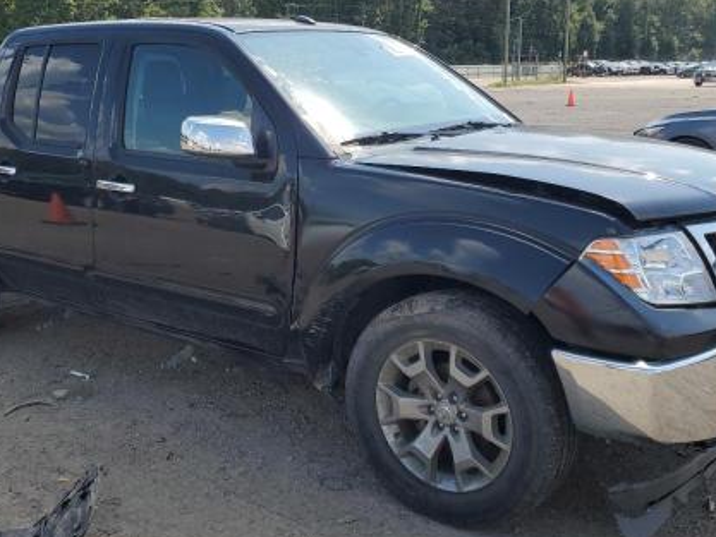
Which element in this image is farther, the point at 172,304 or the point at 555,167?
the point at 172,304

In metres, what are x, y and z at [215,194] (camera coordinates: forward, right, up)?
(3.99, -0.62, 0.32)

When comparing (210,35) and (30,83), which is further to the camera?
(30,83)

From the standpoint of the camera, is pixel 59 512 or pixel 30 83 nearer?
pixel 59 512

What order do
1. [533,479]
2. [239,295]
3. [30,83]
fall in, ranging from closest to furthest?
1. [533,479]
2. [239,295]
3. [30,83]

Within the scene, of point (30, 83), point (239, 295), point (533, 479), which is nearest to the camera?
point (533, 479)

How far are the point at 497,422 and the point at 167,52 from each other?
2.30 meters

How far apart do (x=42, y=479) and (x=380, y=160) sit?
1.99m

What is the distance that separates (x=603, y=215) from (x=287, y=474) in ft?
5.80

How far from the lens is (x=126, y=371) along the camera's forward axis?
204 inches

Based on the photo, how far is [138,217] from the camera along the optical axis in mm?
4293

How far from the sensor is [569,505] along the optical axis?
373 cm

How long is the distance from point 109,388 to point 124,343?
71 cm

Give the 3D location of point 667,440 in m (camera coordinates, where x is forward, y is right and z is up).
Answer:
(3.13, 1.01, -0.56)

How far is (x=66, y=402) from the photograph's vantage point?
4775 mm

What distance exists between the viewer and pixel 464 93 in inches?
193

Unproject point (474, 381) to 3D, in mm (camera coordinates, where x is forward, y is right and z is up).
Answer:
(3386, 418, -408)

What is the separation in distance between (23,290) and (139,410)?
1084mm

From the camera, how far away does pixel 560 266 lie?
3.15 metres

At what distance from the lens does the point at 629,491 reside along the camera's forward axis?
3084mm

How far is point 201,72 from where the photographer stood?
4.16 metres

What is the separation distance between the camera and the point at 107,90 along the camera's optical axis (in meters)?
4.46

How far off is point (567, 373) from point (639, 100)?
36352mm
